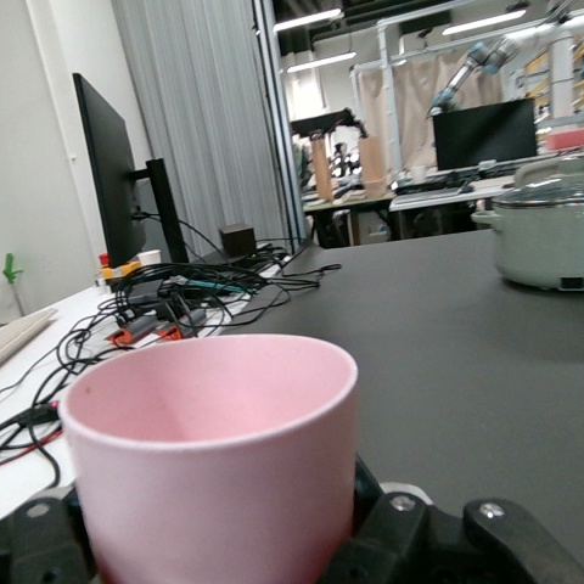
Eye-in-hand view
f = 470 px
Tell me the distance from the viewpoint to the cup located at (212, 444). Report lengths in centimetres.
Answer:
8.7 cm
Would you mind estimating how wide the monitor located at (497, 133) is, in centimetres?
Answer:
29.8 cm
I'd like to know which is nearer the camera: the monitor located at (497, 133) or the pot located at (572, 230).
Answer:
The pot
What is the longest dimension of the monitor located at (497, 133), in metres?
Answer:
0.568 m
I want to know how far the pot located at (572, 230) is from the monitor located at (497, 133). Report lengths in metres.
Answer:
2.344 m
